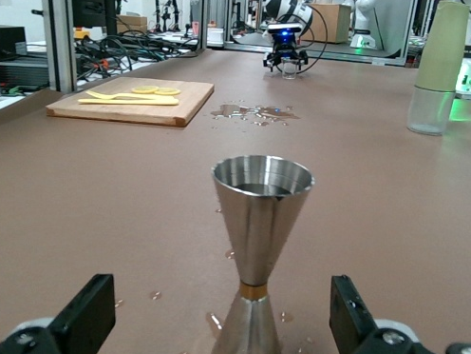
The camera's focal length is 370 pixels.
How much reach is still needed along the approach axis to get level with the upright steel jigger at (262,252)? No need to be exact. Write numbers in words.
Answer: Six millimetres.
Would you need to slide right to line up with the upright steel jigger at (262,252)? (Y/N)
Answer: Y.
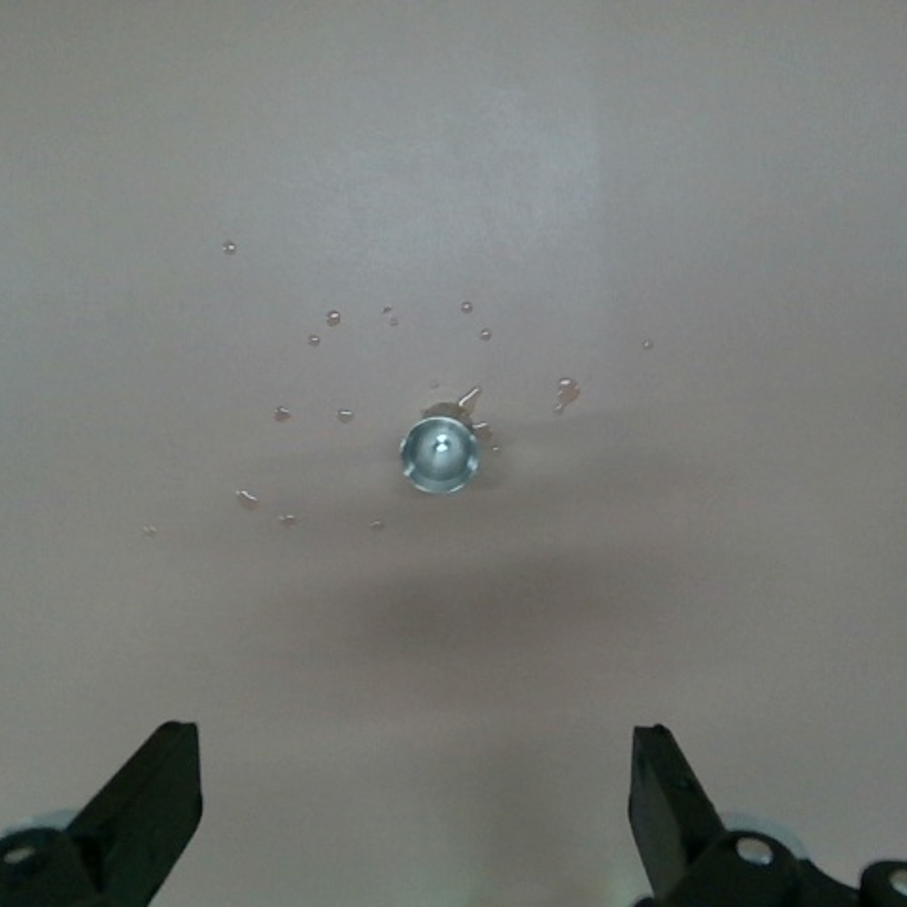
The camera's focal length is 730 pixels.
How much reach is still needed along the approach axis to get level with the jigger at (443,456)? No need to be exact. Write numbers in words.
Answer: Two hundred ninety-nine millimetres.
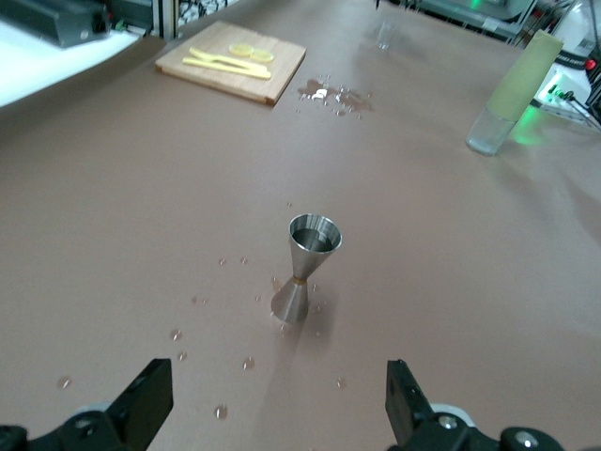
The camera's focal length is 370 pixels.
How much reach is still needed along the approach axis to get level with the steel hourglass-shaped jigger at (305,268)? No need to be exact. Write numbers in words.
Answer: One hundred sixty-five millimetres.
